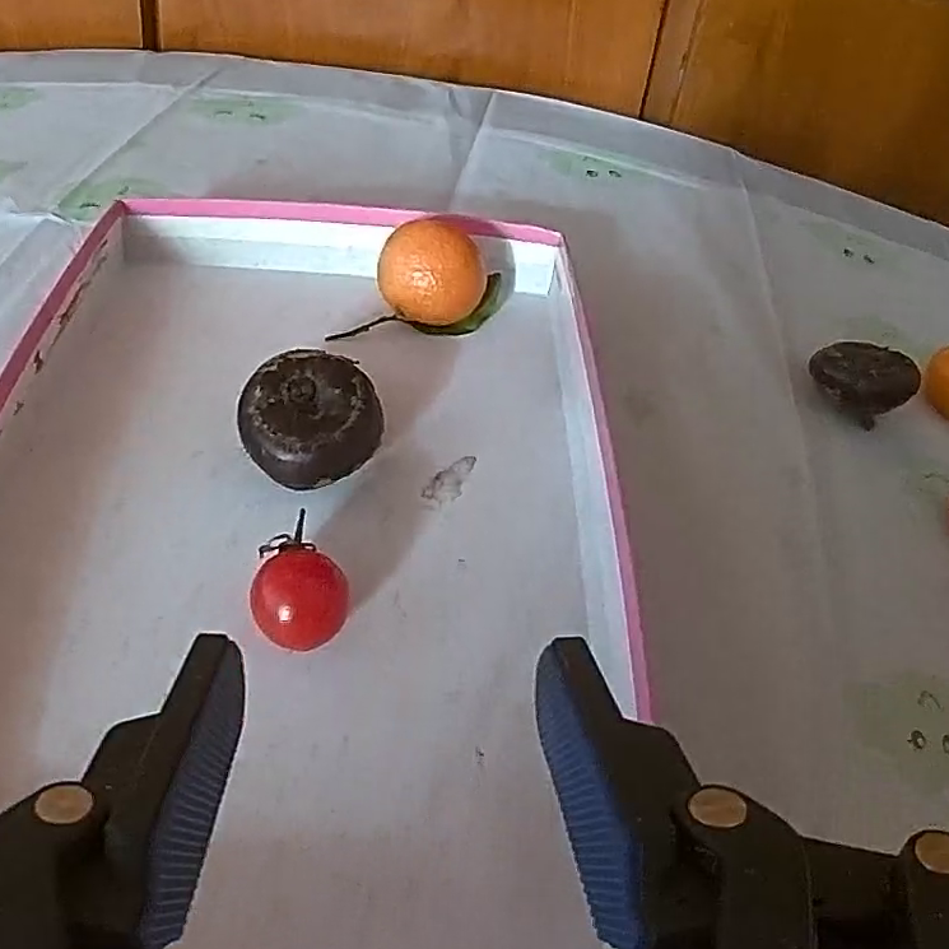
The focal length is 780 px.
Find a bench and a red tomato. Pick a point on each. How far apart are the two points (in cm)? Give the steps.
Bench: pixel (775, 325), depth ≈ 33.1 cm
Red tomato: pixel (299, 599), depth ≈ 18.8 cm
Offset across the image ≈ 22.3 cm
Depth offset = 33.1 - 18.8 = 14.3 cm
Distance = √(offset across the image² + depth offset²) = √(22.3² + 14.3²) = 26.5 cm
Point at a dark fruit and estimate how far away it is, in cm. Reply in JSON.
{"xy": [312, 417], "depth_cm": 22.8}
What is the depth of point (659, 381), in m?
0.293
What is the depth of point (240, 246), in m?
0.310
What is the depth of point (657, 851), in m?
0.070
